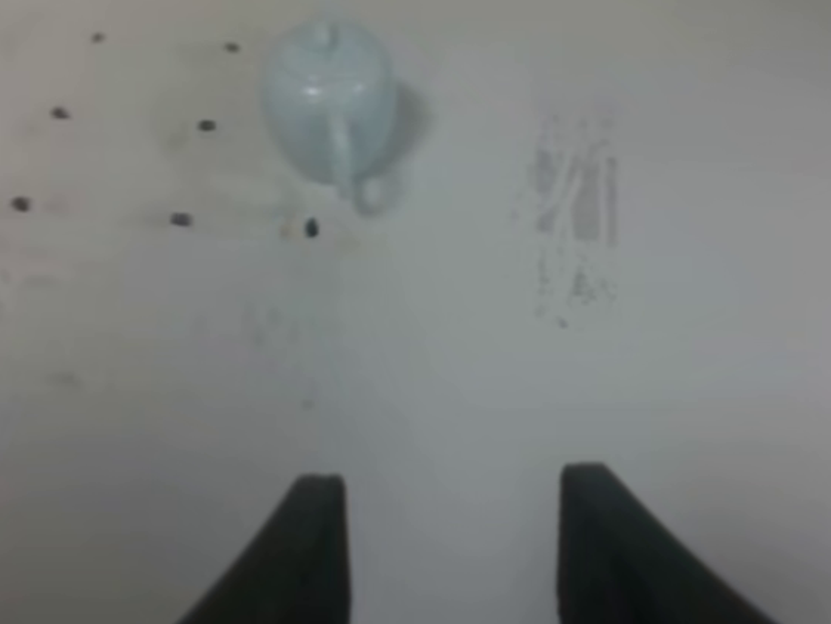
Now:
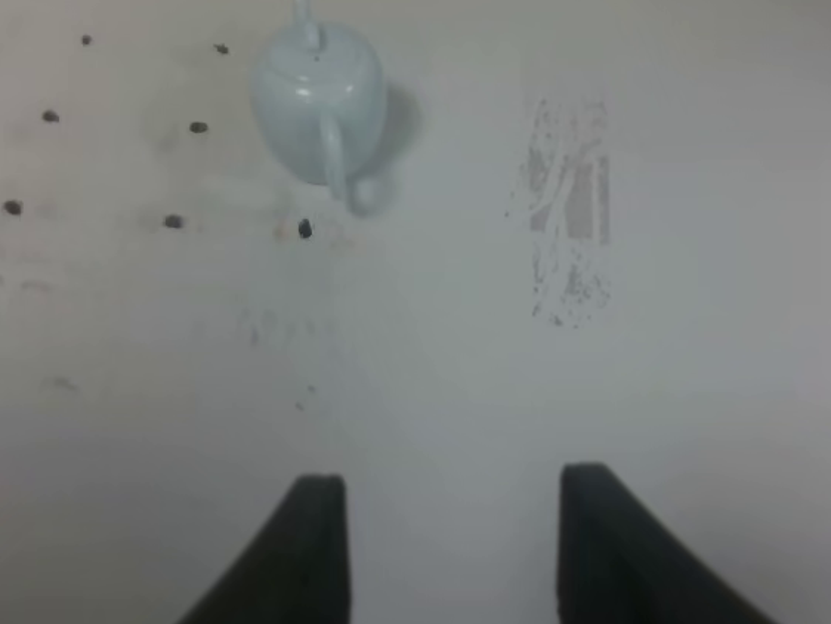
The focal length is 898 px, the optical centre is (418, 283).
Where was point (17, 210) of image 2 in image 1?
[24, 207]
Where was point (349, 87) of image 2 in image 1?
[356, 86]
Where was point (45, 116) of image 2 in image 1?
[53, 112]
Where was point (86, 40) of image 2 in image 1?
[97, 38]
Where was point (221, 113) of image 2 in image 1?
[229, 111]
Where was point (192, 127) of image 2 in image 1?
[201, 125]
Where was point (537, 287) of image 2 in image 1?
[543, 289]
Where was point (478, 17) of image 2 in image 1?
[488, 18]
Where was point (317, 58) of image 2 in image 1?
[324, 56]
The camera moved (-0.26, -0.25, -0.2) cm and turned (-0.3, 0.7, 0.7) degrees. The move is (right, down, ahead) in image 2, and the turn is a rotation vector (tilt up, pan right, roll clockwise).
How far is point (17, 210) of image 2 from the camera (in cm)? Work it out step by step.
Match in image 1: (24, 207)
Lens distortion: small
With the camera's turn undone = (24, 207) rotated by (0.3, -0.7, -0.7) degrees = (10, 207)
Shift in x = 10 - 17 = -7 px, too small to triangulate
Estimated depth ≈ 47.4 cm
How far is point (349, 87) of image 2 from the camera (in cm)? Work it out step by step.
Match in image 1: (356, 86)
Lens distortion: small
With the camera's turn undone = (356, 86) rotated by (0.3, -0.7, -0.7) degrees = (342, 82)
Shift in x = 342 - 349 = -7 px, too small to triangulate
Estimated depth ≈ 44.4 cm
